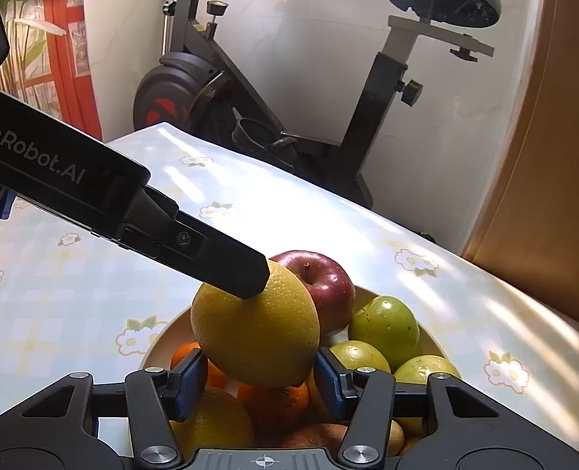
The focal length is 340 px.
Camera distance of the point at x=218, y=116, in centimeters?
Approximately 89 cm.
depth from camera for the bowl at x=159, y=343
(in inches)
Approximately 8 in.
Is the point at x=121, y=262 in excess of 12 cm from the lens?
Yes
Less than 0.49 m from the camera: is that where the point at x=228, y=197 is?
Yes
